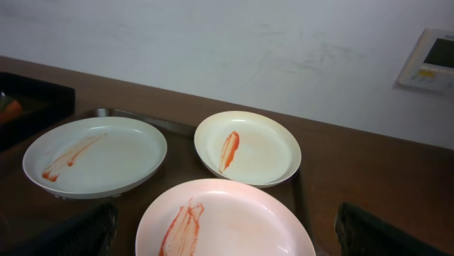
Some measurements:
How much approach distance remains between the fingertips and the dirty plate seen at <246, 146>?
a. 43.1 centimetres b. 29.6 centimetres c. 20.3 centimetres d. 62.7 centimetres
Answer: b
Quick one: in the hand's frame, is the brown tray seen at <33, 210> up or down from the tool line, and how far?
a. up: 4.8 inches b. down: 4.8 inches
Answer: b
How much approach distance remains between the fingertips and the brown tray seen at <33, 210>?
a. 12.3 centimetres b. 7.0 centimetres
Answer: a
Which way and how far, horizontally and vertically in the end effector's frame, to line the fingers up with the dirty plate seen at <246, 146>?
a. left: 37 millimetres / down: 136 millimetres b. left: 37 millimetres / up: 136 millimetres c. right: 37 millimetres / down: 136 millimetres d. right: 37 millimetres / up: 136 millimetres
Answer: c
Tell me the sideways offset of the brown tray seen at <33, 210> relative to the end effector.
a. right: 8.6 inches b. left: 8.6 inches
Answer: b
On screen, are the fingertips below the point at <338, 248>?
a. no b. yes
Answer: a
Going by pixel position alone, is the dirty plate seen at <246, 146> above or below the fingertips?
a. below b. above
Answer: b
